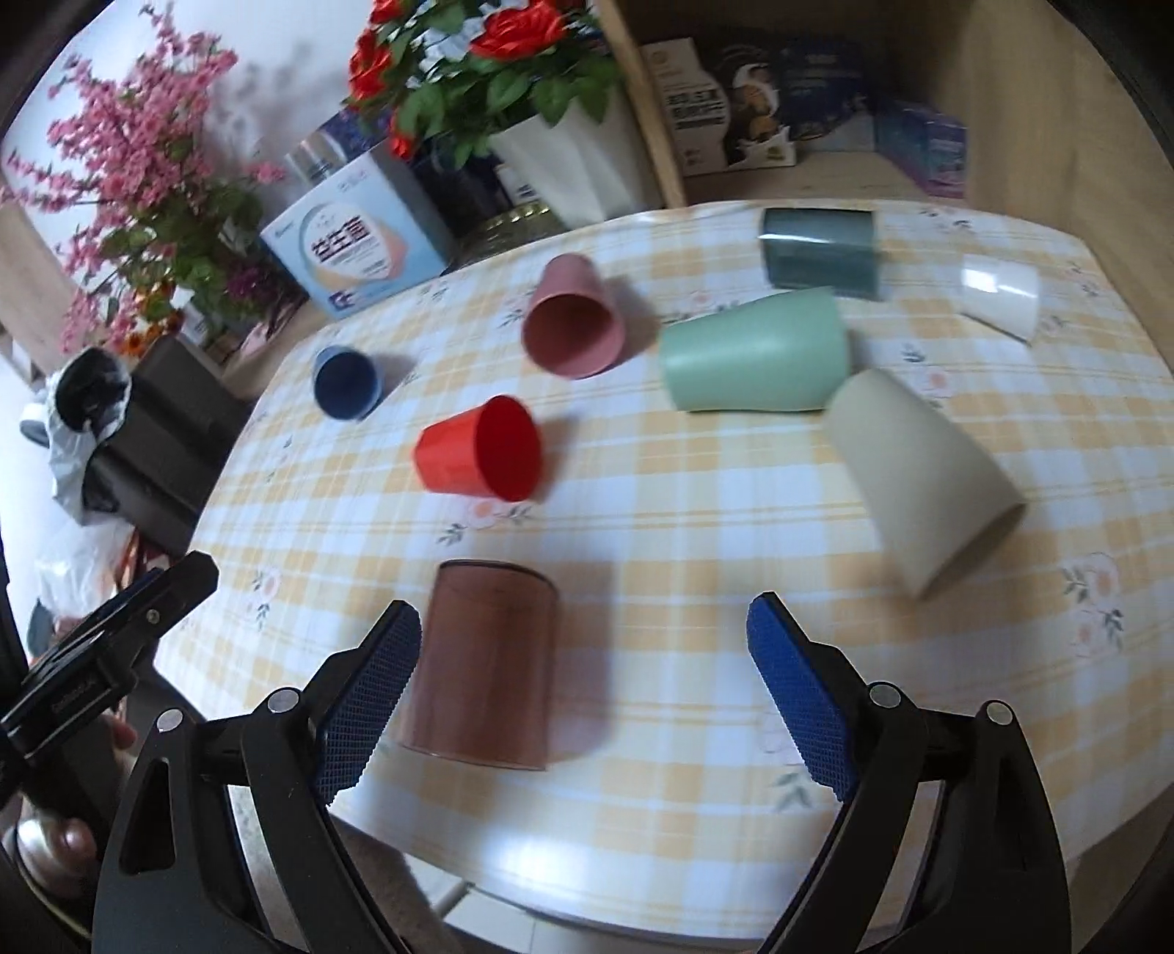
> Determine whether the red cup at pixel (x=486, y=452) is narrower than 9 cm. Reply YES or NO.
YES
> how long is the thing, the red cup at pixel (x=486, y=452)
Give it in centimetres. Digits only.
7.9
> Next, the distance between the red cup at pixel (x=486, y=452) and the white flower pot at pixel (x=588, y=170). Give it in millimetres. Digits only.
339
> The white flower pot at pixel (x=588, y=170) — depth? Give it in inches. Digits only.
15.1
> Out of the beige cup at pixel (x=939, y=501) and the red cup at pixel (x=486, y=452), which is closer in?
beige cup
